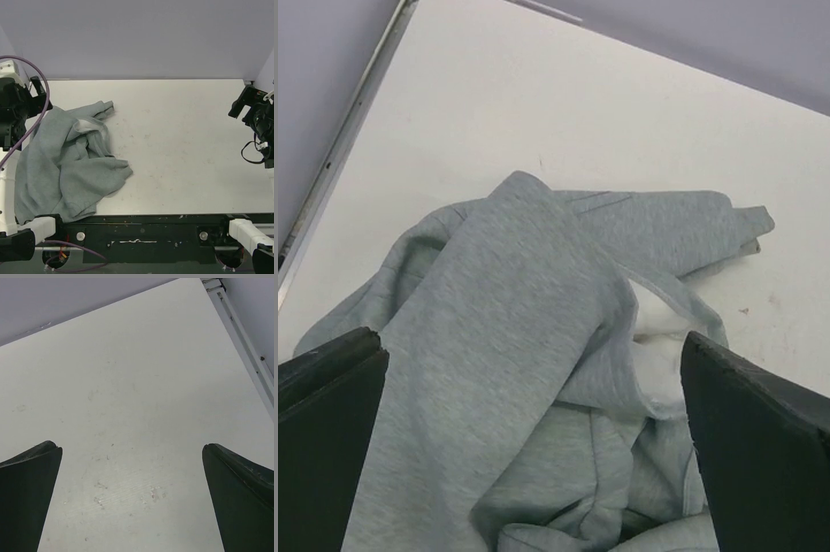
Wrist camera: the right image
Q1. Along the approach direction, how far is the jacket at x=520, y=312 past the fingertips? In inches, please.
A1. About 5.5in

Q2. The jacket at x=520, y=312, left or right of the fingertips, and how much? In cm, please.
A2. Left by 1.5cm

